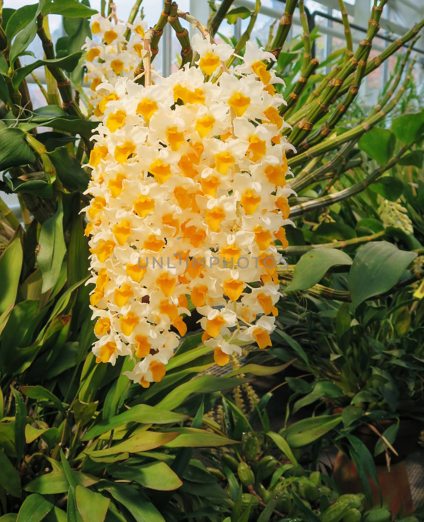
Operator: Could you estimate how far the green leaf at x=134, y=417 is from the camera?
Robot: In camera coordinates, the green leaf at x=134, y=417 has a depth of 32.5 inches.
Operator: Could you figure out which of the terracotta pot and the orchid flower cluster at x=189, y=208 is farther away?
Robot: Seen from the camera, of the terracotta pot and the orchid flower cluster at x=189, y=208 the further one is the terracotta pot.
Operator: Would you say the point at x=235, y=151 lies more than 10 inches from where the camera is? Answer yes or no.
Robot: Yes.
Operator: From this vantage point, how far off is the point at x=116, y=339?
Robot: The point at x=116, y=339 lies at roughly 26.0 inches from the camera.
Operator: Is the point at x=378, y=358 or the point at x=205, y=186 the nearer one?
Robot: Of the point at x=378, y=358 and the point at x=205, y=186, the lower depth value goes to the point at x=205, y=186.
Operator: Distance, the orchid flower cluster at x=189, y=208 to the terracotta pot at x=386, y=483?
Robot: Between the orchid flower cluster at x=189, y=208 and the terracotta pot at x=386, y=483, the distance is 29.7 inches.
